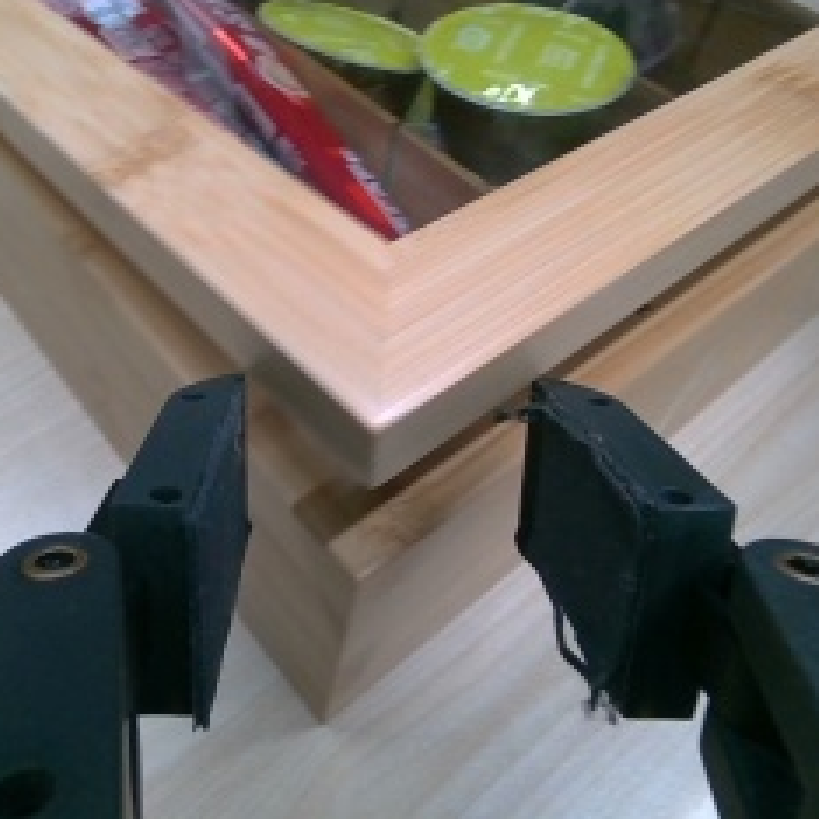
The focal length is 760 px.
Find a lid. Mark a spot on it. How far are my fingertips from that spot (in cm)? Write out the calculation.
Where the fingertips would meet: at (390, 453), depth ≈ 11.4 cm
Lid: at (530, 61), depth ≈ 18.5 cm
Forward = object depth − fingertip depth = 18.5 − 11.4 = 7.1 cm
Right of the fingertips ≈ 4.1 cm
Down from the fingertips ≈ -9.1 cm
Distance = √(forward² + right² + down²) = √(7.1² + 4.1² + (-9.1)²) = 12.2 cm
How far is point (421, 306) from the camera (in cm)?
9.3
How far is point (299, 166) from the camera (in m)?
0.18
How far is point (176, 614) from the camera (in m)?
0.07
